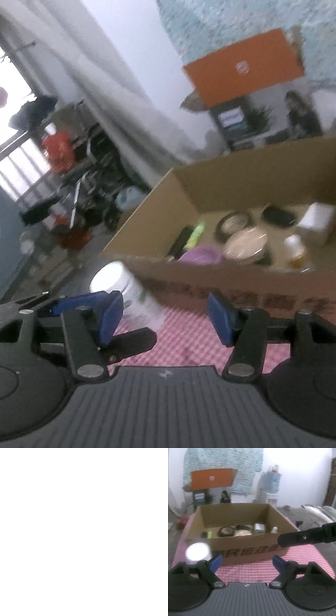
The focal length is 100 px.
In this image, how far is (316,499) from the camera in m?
2.17

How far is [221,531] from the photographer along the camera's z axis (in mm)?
372

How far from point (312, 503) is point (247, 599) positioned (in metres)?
2.87

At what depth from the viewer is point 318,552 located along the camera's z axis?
0.35 metres

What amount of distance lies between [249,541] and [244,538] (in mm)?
15

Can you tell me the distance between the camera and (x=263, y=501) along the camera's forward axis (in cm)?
170.1

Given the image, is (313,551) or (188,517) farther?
(188,517)

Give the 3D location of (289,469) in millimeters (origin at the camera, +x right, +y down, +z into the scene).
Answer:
(769, -1252, 1558)

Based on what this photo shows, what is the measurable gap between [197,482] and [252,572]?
3.075ft

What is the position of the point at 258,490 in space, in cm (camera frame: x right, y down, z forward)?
(13.3, -77.5, 170.7)

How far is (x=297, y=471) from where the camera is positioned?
1.61 metres

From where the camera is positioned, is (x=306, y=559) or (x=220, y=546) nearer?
(x=220, y=546)

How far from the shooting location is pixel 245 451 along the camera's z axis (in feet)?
3.92

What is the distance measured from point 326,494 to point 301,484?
1222 mm

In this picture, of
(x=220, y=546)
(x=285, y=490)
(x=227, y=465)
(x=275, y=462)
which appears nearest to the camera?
(x=220, y=546)

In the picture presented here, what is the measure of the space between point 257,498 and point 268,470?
58.0 centimetres

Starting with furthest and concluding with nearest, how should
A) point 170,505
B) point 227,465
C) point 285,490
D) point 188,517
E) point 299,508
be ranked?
point 299,508 → point 285,490 → point 227,465 → point 188,517 → point 170,505

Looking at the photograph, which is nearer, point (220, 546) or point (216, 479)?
point (220, 546)

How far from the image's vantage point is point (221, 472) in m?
0.79

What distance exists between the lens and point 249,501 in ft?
5.85

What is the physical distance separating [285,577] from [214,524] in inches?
15.43

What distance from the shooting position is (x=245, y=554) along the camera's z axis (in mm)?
259

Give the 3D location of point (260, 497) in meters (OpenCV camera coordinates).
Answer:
(0.156, -0.659, 1.777)
